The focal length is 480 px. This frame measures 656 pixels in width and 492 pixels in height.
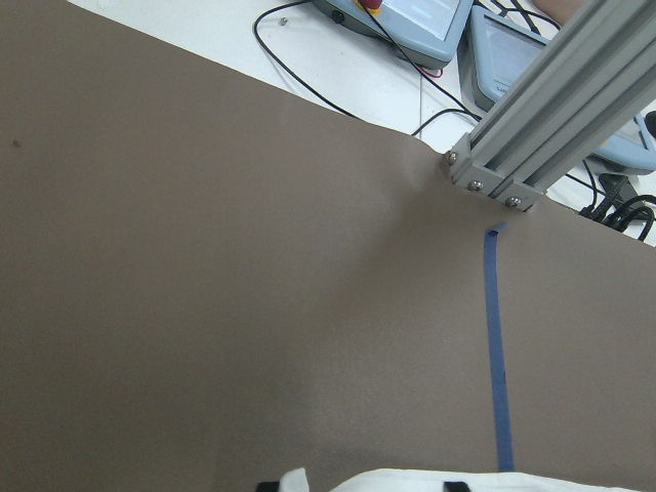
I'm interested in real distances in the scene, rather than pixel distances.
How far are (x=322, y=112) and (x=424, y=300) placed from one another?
0.15m

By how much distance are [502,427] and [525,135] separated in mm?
178

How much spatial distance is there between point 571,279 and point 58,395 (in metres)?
0.32

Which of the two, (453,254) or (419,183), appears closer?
(453,254)

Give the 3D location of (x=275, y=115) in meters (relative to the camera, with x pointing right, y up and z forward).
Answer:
(-0.035, 0.088, 0.313)

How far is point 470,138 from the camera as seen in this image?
332 mm

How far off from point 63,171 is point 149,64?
0.10 meters

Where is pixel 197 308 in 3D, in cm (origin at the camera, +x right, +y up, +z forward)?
(-6.2, -2.8, 22.4)

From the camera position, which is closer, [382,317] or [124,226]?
[124,226]

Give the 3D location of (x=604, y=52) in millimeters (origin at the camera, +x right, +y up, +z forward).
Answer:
(147, 104, 253)

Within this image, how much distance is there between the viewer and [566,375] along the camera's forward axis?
29.1 cm

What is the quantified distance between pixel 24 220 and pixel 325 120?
7.61 inches

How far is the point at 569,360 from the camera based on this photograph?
0.982 feet

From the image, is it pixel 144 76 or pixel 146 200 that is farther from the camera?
pixel 144 76

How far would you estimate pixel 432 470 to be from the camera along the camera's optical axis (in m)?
0.22

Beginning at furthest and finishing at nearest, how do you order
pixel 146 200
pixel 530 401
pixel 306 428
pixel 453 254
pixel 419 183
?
pixel 419 183 > pixel 453 254 > pixel 530 401 > pixel 146 200 > pixel 306 428

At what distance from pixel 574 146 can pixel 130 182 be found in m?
0.27

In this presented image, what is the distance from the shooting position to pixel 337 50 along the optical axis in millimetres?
566

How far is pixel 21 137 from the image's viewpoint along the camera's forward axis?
0.23 m

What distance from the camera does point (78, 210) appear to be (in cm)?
22.7

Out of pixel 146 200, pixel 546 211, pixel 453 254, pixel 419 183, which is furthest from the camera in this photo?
pixel 546 211

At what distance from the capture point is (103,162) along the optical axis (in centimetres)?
24.6

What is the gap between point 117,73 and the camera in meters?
0.28
